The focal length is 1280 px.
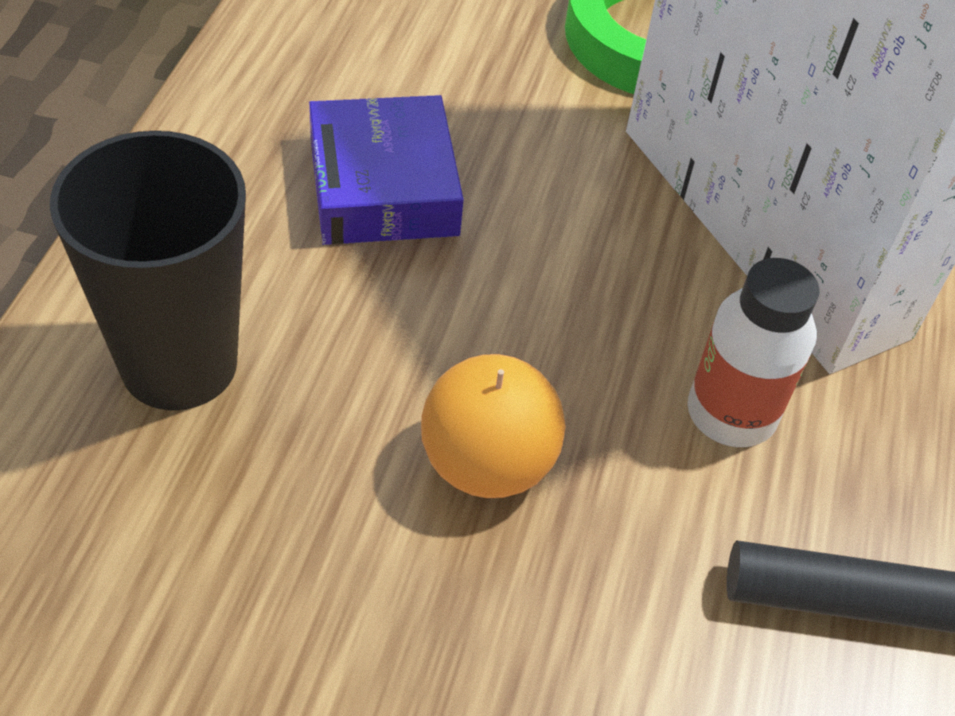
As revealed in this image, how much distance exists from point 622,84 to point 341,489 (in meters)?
0.31

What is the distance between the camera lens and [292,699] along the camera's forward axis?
49.4cm

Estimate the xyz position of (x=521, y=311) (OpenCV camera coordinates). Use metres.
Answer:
(0.021, -0.023, 0.622)

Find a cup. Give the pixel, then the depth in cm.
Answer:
(156, 219), 55.4 cm

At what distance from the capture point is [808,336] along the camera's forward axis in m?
0.54

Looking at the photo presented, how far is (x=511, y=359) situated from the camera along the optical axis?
53.8cm

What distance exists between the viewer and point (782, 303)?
0.52 metres

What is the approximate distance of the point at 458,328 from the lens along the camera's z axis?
612 mm

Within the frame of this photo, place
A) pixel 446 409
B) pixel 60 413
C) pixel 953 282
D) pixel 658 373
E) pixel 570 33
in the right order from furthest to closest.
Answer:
pixel 570 33 → pixel 953 282 → pixel 658 373 → pixel 60 413 → pixel 446 409

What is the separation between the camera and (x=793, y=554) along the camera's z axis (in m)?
0.52

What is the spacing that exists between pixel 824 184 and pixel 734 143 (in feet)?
0.21

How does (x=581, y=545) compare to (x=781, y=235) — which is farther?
(x=781, y=235)

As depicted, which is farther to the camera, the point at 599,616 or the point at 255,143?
the point at 255,143

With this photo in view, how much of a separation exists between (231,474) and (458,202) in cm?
17.6

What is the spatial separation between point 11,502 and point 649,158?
1.208ft

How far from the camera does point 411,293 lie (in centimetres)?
62.3

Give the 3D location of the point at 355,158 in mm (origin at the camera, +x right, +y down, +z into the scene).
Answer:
(-61, -99, 639)

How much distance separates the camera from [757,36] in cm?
57.3
